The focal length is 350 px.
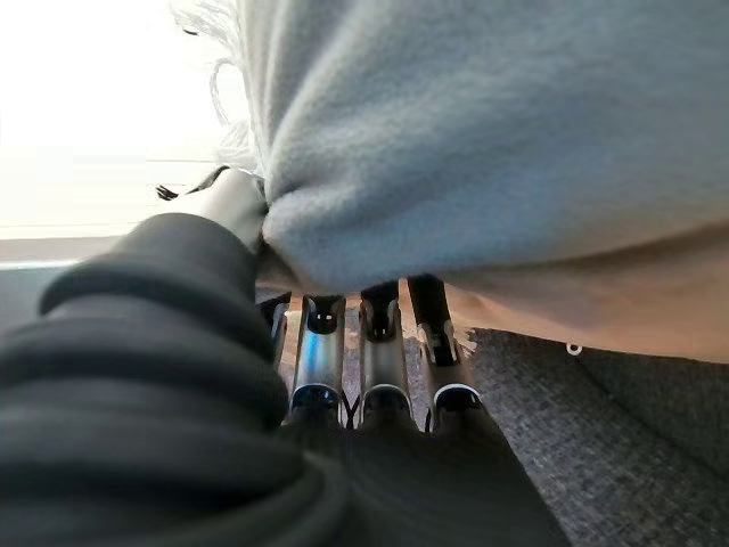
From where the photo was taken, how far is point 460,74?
0.206 ft

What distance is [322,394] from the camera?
0.287 ft

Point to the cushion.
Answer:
(491,124)

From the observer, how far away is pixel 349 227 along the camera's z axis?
7.7cm

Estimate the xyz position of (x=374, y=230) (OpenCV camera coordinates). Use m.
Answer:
(0.008, -0.004, 0.077)

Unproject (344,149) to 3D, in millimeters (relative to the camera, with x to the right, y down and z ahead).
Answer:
(1, -21, 74)

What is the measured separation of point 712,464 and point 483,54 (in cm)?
39.6

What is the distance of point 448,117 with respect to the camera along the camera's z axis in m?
0.064

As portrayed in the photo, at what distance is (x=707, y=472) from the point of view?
26.9 cm

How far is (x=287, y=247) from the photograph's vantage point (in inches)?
3.32

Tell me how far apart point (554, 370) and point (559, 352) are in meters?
0.033

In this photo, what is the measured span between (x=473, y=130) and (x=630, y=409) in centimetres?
42.1

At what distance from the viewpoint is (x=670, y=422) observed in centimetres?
32.0

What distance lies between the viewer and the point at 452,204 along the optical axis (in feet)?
0.231
